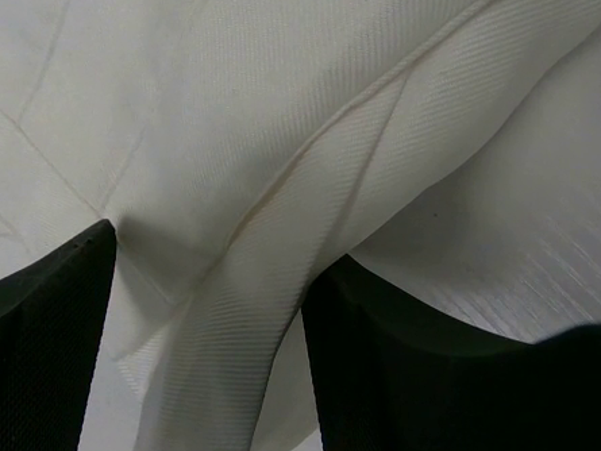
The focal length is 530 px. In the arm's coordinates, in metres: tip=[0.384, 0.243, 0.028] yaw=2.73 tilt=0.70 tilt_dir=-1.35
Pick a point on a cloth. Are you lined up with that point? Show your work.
Cloth: at (230, 50)
Where the gripper would land if lowered vertically: (204, 232)
Error right in the image: about 0.014 m
Error up in the image: about 0.053 m
Image right, in the arm's axes = (cos(yaw), sin(yaw)) = (cos(2.73), sin(2.73)) = (-0.916, 0.400)
Image up, in the arm's axes = (-sin(yaw), cos(yaw)) = (-0.400, -0.916)
Move = error right * image right + error up * image up = 0.014 * (-0.916, 0.400) + 0.053 * (-0.400, -0.916) = (-0.034, -0.043) m
New position = tip + move = (0.384, 0.243) + (-0.034, -0.043) = (0.350, 0.200) m
Distance to move = sqrt((-0.034)^2 + (-0.043)^2) = 0.055 m
Lined up (within 0.02 m)? 0.055 >= 0.02, so no
